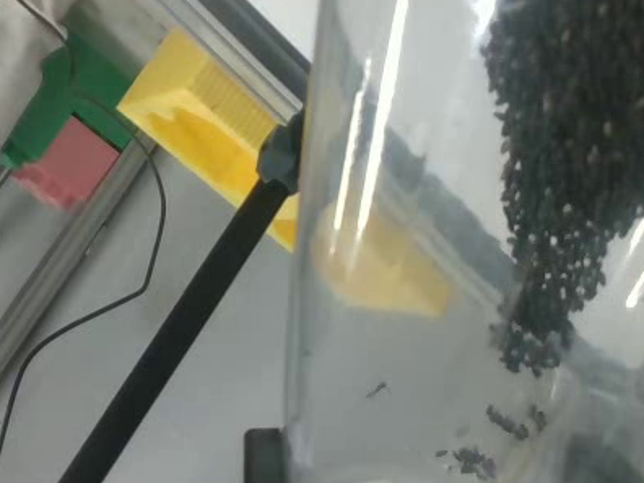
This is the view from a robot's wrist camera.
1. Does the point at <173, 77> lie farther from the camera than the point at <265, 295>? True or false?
False
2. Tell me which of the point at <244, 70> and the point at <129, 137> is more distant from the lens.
The point at <129, 137>
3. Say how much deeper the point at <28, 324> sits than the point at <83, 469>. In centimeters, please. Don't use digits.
One hundred eighty centimetres
